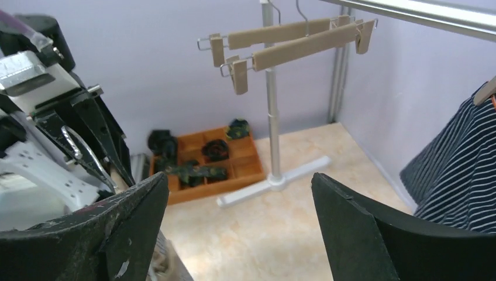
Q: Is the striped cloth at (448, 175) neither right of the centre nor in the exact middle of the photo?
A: No.
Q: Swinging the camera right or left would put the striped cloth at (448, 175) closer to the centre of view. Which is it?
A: Right.
